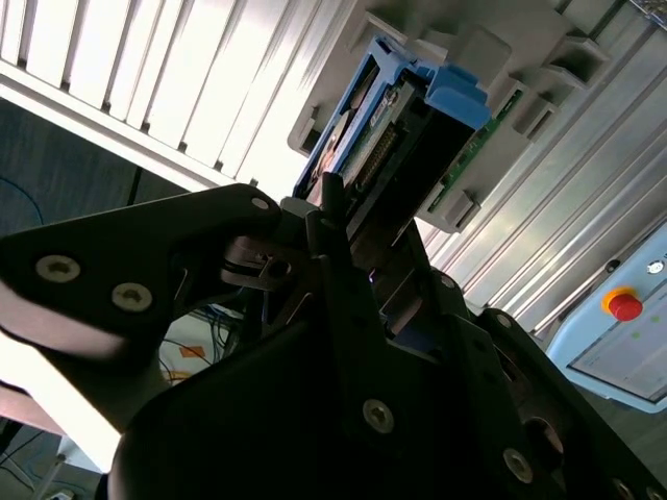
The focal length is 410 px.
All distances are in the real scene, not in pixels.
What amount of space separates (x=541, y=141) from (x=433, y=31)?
0.502 feet

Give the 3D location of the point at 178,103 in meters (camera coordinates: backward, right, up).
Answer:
(-0.397, -0.149, 0.140)

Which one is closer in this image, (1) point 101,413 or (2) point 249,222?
(1) point 101,413

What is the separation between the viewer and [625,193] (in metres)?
0.43

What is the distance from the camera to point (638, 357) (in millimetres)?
505

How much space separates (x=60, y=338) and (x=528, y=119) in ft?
1.32

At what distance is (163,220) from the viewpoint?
0.296 feet

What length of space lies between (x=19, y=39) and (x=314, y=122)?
0.28 metres

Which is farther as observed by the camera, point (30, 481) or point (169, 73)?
point (30, 481)

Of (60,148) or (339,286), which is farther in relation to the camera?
(60,148)

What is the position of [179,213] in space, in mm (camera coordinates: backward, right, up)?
(-95, -35, 8)

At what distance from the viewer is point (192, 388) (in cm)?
6.5

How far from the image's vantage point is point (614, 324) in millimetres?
471

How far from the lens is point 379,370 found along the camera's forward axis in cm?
7.7

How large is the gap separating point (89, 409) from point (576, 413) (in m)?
0.10

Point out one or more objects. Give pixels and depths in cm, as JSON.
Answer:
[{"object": "red button", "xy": [624, 306], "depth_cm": 43.0}, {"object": "disk", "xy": [412, 125], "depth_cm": 12.6}]

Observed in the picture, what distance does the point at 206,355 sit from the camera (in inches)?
59.58

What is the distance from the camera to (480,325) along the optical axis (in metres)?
0.12
